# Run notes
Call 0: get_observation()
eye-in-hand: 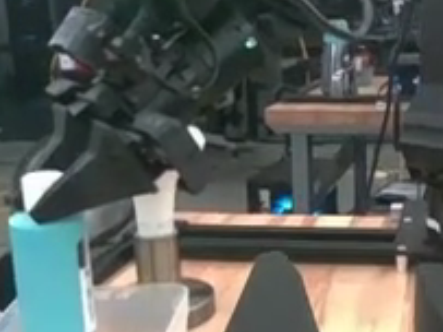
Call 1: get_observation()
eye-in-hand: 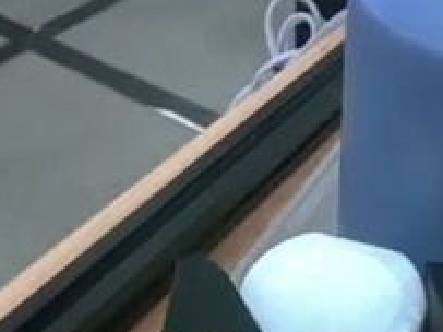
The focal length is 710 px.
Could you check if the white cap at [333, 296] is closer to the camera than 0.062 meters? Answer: No.
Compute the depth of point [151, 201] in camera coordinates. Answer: The camera's distance to point [151, 201] comes out to 0.245 meters.
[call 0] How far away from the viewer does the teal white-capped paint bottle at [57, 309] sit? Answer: The teal white-capped paint bottle at [57, 309] has a depth from the camera of 0.509 meters.
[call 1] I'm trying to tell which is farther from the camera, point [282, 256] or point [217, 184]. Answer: Between point [217, 184] and point [282, 256], the one that lies farther from the camera is point [217, 184].
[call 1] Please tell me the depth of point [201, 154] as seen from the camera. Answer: From where the picture was taken, point [201, 154] is about 0.264 meters away.
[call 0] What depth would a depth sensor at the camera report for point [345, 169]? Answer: Along the camera's viewing axis, point [345, 169] is 2.969 meters out.
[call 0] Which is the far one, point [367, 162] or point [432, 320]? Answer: Of the pair point [367, 162] and point [432, 320], the one farther out is point [367, 162].
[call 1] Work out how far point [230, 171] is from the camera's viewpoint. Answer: The camera depth at point [230, 171] is 0.257 meters.
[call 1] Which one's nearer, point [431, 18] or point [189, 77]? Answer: Comparing point [431, 18] with point [189, 77], the nearer to the camera is point [431, 18].
